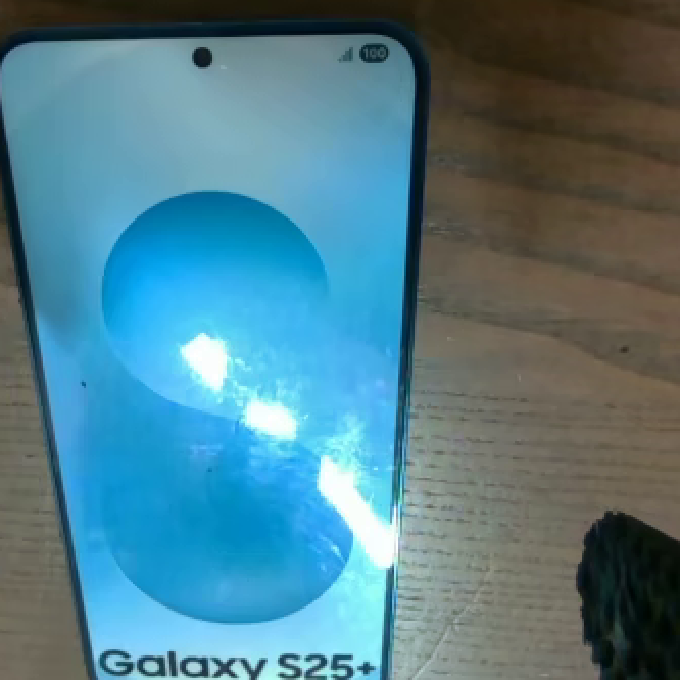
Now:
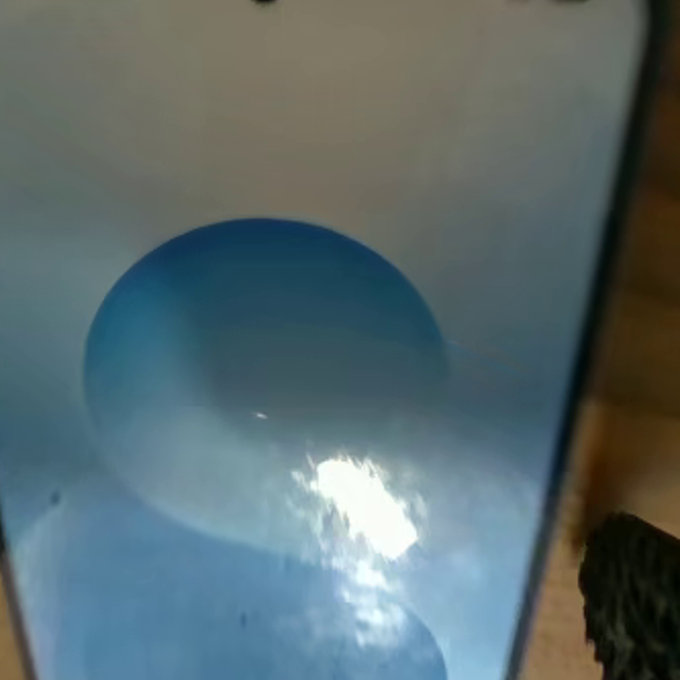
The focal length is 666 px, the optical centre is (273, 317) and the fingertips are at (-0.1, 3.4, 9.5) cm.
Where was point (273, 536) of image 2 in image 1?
[226, 407]
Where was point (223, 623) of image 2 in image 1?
[195, 473]
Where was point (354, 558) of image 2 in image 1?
[280, 422]
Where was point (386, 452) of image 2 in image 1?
[294, 344]
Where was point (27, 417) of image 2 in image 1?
[66, 327]
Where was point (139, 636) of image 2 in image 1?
[139, 486]
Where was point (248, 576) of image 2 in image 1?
[211, 438]
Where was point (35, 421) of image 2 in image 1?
[71, 329]
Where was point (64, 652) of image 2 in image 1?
[88, 500]
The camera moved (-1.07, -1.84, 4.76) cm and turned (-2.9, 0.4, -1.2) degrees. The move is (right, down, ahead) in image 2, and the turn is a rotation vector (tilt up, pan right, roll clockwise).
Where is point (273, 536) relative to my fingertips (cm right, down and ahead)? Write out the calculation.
Match in image 1: (226, 407)
Lens distortion: small
Corrected for the turn = (226, 407) rotated by (2.9, -0.4, 1.2) degrees = (220, 372)
Disparity in y = 372 - 536 = -164 px
Pixels from centre = 372 - 317 = 55 px
Depth = (focal length * move down - pixels from centre * move ahead) / disparity = (666 * (-1.84) - 55 * 4.76) / (-164) = (-1225.44 - 261.8) / (-164) = -1487.24 / (-164) = 9.1 cm
Right of the camera = (x - centre x) * depth / focal length = (273 - 273) * 9.1 / 666 = 0.0 cm
Down from the camera = (y - centre y) * depth / focal length = (536 - 317) * 9.1 / 666 = 3.0 cm
From the fingertips = (right, down, depth) - fingertips = (0.0, 3.0, 9.1) - (-0.1, 3.4, 9.5) = (0.1, -0.4, -0.4) cm
Is that point where the fingertips would close? yes
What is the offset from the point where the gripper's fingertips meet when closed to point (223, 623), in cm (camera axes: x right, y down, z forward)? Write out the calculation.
Match in image 1: (195, 473)
Lens distortion: small
Corrected for the turn = (195, 473) rotated by (2.9, -0.4, 1.2) degrees = (188, 436)
Disparity in y = 436 - 623 = -187 px
Pixels from centre = 436 - 317 = 119 px
Depth = (focal length * move down - pixels from centre * move ahead) / disparity = (666 * (-1.84) - 119 * 4.76) / (-187) = (-1225.44 - 566.44) / (-187) = -1791.88 / (-187) = 9.6 cm
Right of the camera = (x - centre x) * depth / focal length = (223 - 273) * 9.6 / 666 = -0.7 cm
Down from the camera = (y - centre y) * depth / focal length = (623 - 317) * 9.6 / 666 = 4.4 cm
From the fingertips = (right, down, depth) - fingertips = (-0.7, 4.4, 9.6) - (-0.1, 3.4, 9.5) = (-0.6, 1.0, 0.1) cm
Is that point where the fingertips would close? maybe
